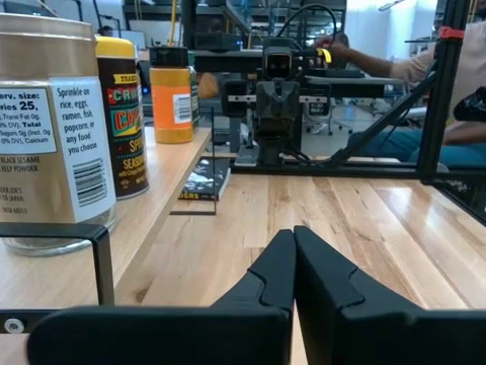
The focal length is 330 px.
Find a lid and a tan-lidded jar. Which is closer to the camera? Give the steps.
Lid: at (167, 56), depth ≈ 38.5 cm
Tan-lidded jar: at (21, 56), depth ≈ 14.1 cm
Depths: 14.1 < 38.5
Closer: tan-lidded jar
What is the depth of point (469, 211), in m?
0.623
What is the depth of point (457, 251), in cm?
47.5
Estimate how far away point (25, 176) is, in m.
0.155
